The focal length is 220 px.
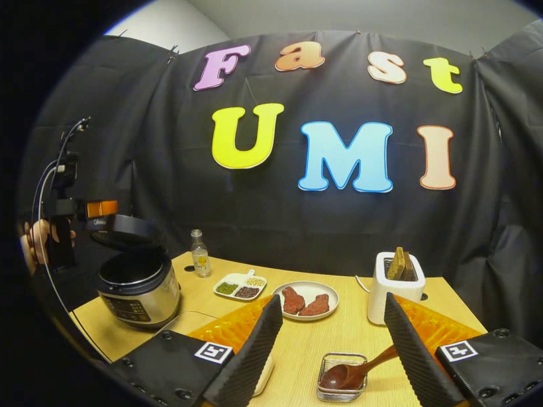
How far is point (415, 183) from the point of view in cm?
68.7

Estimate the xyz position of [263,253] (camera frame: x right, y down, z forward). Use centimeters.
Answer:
(-4.1, 24.7, 92.0)

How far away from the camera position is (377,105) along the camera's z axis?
0.716m

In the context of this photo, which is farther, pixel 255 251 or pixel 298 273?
pixel 255 251

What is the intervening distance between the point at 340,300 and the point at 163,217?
38.36 inches

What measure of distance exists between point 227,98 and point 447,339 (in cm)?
112.9

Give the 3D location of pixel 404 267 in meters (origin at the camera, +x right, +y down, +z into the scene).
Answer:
(0.301, 0.174, 0.401)

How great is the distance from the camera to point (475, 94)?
522 mm

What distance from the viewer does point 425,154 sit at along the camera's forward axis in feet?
2.175

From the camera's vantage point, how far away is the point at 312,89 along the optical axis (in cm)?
79.8

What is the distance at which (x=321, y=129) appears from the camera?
79.6cm

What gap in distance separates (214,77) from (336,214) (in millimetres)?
1033

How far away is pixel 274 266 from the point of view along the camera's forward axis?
0.911 metres

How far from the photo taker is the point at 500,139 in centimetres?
45.3

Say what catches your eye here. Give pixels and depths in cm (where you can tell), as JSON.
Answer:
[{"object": "rice cooker", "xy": [139, 288]}, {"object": "wooden table", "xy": [304, 337], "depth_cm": 40.9}, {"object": "white toaster", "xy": [396, 284], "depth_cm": 36.9}, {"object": "wire chopstick holder", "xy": [341, 387]}, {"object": "white dish", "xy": [263, 377]}, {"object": "small bottle", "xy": [198, 261], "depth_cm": 75.2}]

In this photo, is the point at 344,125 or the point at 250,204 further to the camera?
the point at 250,204

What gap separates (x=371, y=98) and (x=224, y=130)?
2.175 ft

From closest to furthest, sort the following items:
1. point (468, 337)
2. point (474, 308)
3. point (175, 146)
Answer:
1. point (468, 337)
2. point (474, 308)
3. point (175, 146)
